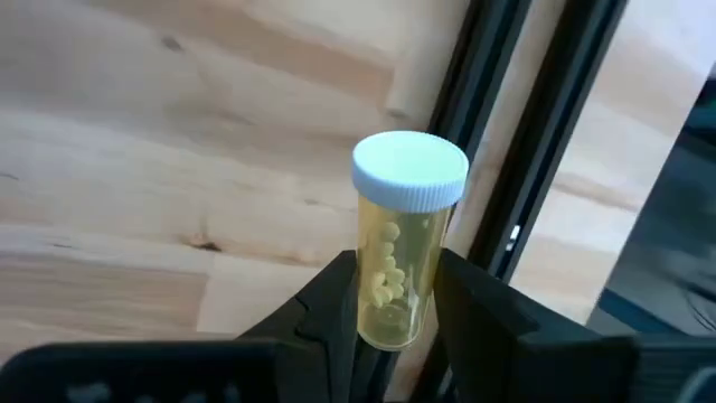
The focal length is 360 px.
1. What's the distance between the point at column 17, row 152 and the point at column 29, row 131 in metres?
0.010
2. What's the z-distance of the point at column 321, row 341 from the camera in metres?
0.058
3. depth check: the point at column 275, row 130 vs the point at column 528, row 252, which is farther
point at column 528, row 252
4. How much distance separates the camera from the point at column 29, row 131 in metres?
0.139
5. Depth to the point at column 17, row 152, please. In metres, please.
0.139
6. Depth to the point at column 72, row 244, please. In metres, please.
0.154
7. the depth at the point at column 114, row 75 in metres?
0.142
